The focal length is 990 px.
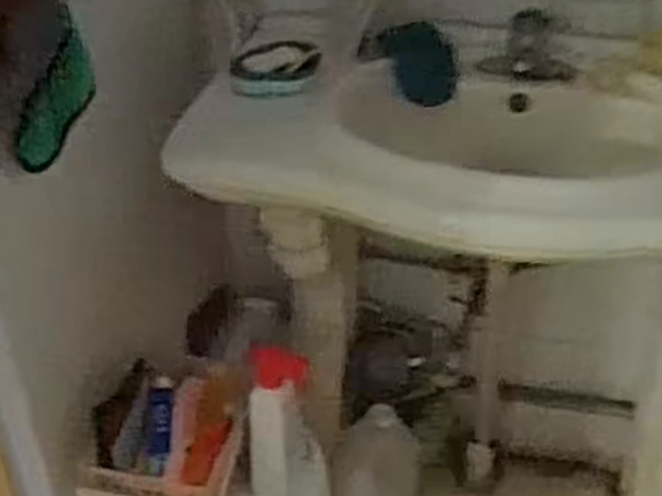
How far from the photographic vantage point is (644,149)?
1293mm

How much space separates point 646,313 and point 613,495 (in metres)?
0.329

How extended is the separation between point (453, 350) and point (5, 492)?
0.778m

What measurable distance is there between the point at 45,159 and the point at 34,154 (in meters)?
0.017

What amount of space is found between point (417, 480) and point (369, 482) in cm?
21.0

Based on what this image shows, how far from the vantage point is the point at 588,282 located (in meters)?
1.699

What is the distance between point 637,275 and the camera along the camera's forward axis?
170.9cm

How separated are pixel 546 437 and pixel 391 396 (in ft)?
0.944

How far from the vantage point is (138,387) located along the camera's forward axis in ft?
4.213

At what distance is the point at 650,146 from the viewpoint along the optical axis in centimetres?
128.8

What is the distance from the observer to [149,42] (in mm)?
1374

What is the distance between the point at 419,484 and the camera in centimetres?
176.1

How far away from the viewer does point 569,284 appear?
1.694m

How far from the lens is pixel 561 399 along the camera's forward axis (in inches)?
67.93

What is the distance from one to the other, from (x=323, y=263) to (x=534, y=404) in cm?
54.1

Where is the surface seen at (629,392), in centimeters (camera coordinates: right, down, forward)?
(52.0, 25.3, 173.0)

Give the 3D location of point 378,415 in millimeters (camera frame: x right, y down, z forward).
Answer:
(78, 278, 1635)

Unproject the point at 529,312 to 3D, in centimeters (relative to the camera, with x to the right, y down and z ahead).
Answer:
(33.6, 11.0, 168.5)
